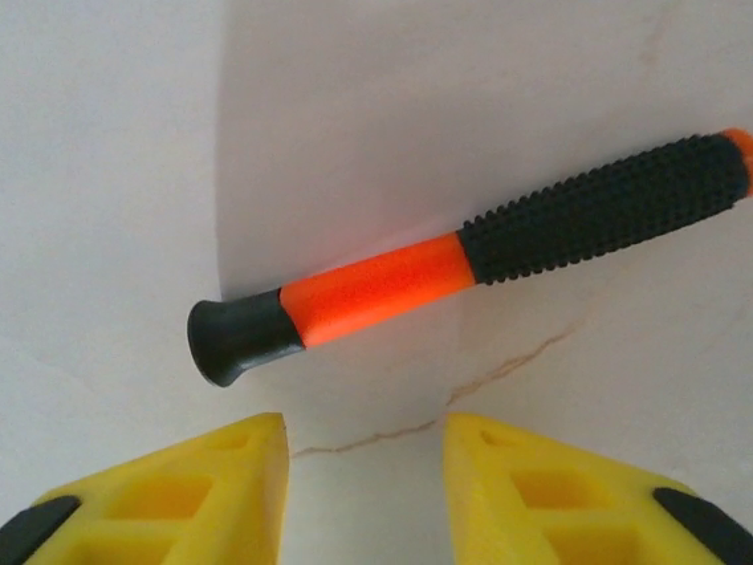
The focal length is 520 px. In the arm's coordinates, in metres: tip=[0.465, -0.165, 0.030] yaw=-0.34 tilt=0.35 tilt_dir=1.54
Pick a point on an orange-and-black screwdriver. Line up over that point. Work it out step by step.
Orange-and-black screwdriver: pixel (637, 199)
Where the gripper would land: (368, 423)
Error right in the image: about 0.045 m
Error up in the image: about 0.043 m
Image right, in the arm's axes = (cos(yaw), sin(yaw)) = (cos(-0.34), sin(-0.34)) = (0.943, -0.333)
Image up, in the arm's axes = (-sin(yaw), cos(yaw)) = (0.333, 0.943)
Move = error right * image right + error up * image up = 0.045 * (0.943, -0.333) + 0.043 * (0.333, 0.943) = (0.057, 0.026) m
Target = tip + move = (0.465, -0.165) + (0.057, 0.026) = (0.522, -0.139) m
Distance to move = sqrt(0.057^2 + 0.026^2) = 0.063 m
Lined up to begin with (within 0.02 m)? 0.063 >= 0.02, so no
